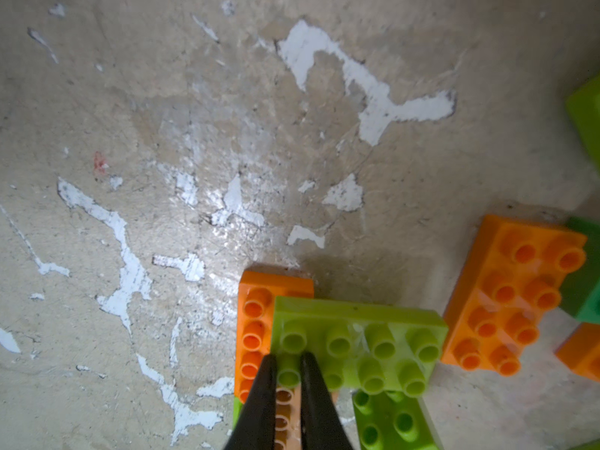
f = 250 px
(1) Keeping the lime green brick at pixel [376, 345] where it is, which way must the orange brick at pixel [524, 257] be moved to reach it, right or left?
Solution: left
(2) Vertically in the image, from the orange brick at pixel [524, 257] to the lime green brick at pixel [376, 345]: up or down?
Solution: down
